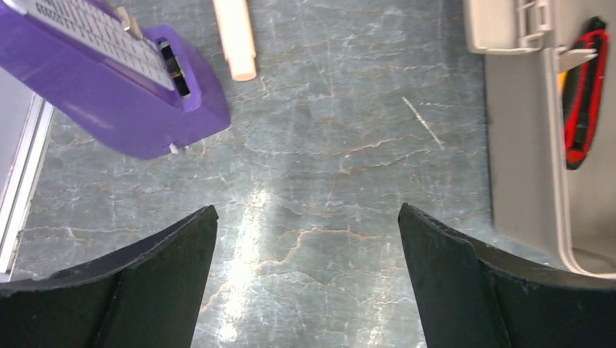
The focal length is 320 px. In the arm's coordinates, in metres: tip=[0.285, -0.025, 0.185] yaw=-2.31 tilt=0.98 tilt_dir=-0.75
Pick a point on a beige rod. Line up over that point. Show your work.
Beige rod: at (234, 28)
Going straight down, the gripper lands at: (307, 209)
Gap right in the picture ≈ -0.070 m
Gap up in the picture ≈ 0.175 m
Picture right, in the arm's axes = (cos(yaw), sin(yaw)) = (cos(-2.31), sin(-2.31)) = (-0.674, -0.739)
Picture up, in the arm's axes = (-sin(yaw), cos(yaw)) = (0.739, -0.674)
Move = gap right × picture right + gap up × picture up = -0.070 × (-0.674, -0.739) + 0.175 × (0.739, -0.674) = (0.177, -0.066) m
New position = tip + move = (0.285, -0.025) + (0.177, -0.066) = (0.462, -0.091) m
Length of the move = √(0.177² + (-0.066)²) = 0.189 m
Lined up to begin with (within 0.02 m)? 0.189 ≥ 0.02, so no
